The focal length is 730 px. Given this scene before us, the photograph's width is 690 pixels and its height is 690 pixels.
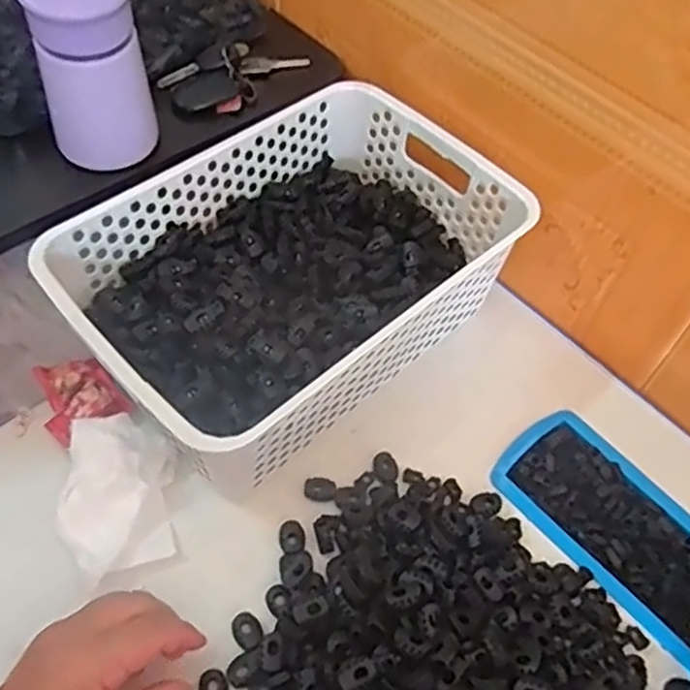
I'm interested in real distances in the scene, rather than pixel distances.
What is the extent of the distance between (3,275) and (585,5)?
0.442m

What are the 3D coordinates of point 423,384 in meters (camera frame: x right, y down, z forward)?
(0.060, 0.030, 0.556)

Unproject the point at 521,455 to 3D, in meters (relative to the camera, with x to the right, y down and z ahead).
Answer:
(0.130, 0.082, 0.536)

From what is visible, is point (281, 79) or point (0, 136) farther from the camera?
point (281, 79)

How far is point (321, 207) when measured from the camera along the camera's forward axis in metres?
0.605

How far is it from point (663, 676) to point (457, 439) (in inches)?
7.73

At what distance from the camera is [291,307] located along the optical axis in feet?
1.753

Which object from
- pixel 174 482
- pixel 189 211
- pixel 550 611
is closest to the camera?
pixel 550 611

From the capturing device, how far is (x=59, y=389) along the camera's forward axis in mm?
523

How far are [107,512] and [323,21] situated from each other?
453 millimetres

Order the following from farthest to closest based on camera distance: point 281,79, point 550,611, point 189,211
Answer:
point 281,79
point 189,211
point 550,611

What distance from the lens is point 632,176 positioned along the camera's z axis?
18.96 inches

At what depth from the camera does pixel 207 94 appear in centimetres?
59.3

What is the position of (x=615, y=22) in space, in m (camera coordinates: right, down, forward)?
(0.164, -0.195, 0.439)

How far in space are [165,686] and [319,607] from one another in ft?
0.317

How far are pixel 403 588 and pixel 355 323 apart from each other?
0.185m

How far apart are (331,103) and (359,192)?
8.0cm

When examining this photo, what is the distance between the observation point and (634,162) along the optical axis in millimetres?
475

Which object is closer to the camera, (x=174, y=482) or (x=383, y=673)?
(x=383, y=673)

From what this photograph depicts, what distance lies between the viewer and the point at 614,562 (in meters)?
0.498

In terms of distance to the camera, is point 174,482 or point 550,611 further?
point 174,482

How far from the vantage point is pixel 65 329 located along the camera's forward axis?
0.574 meters

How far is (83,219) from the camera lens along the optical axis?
49.3 centimetres
